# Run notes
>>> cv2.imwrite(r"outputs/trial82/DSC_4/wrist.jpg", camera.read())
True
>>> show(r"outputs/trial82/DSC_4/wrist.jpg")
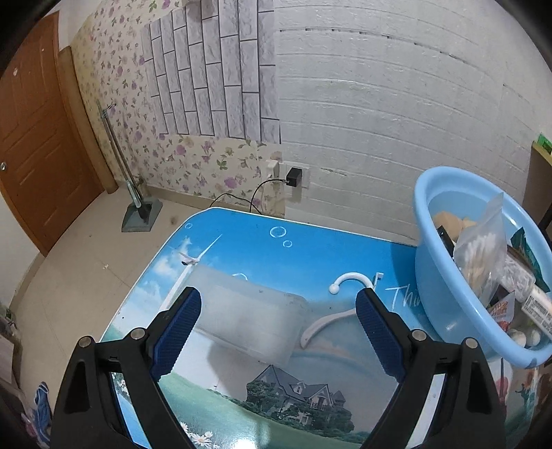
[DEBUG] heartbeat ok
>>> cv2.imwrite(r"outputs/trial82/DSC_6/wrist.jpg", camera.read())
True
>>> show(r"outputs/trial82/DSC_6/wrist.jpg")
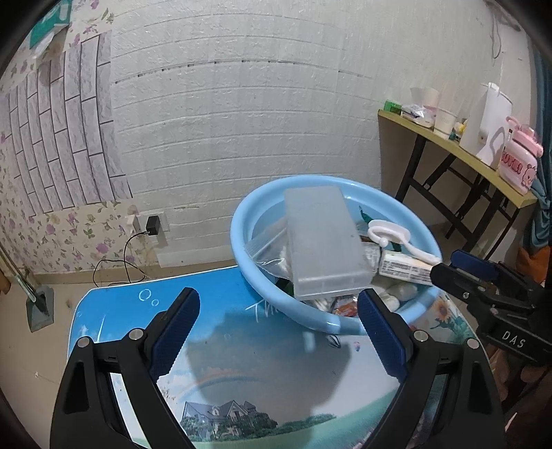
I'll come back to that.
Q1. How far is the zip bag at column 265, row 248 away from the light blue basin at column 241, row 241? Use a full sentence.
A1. Going straight from the zip bag at column 265, row 248 to the light blue basin at column 241, row 241 covers 1.2 in.

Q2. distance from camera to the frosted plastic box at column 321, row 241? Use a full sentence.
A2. From where the picture was taken, the frosted plastic box at column 321, row 241 is about 6.5 in away.

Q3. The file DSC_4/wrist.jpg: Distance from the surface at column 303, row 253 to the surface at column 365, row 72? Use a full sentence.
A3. The direct distance between the surface at column 365, row 72 and the surface at column 303, row 253 works out to 20.9 in.

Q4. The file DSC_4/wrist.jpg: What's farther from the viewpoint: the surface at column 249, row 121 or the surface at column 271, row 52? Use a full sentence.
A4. As for the surface at column 249, row 121 and the surface at column 271, row 52, the farther away is the surface at column 249, row 121.

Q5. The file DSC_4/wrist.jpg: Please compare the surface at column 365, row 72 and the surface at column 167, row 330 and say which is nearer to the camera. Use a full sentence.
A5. The nearer to the camera, of the surface at column 365, row 72 and the surface at column 167, row 330, is the surface at column 167, row 330.

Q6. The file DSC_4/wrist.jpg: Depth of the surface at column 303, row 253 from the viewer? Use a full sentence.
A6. The surface at column 303, row 253 appears at a camera distance of 9.4 in.

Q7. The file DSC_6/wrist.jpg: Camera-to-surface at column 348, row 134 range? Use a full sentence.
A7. The surface at column 348, row 134 sits 26.4 in from the camera.

